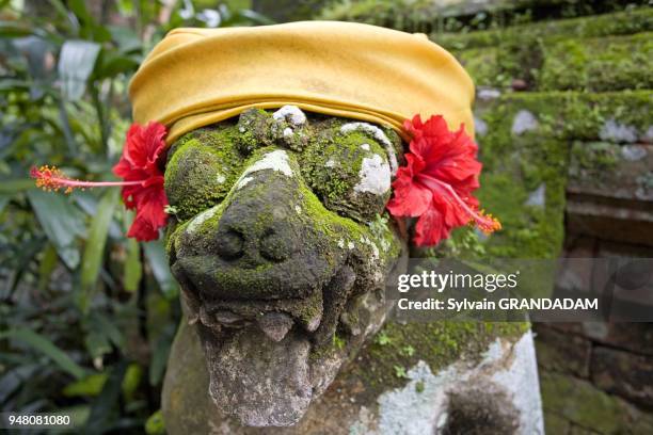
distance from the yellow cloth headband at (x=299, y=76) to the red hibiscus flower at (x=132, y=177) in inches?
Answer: 7.5in
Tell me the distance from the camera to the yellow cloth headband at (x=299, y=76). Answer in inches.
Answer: 19.4in
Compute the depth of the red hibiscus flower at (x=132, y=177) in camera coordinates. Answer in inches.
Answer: 21.9in
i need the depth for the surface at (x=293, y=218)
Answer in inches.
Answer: 16.3in
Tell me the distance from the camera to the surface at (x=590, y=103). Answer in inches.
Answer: 28.2in
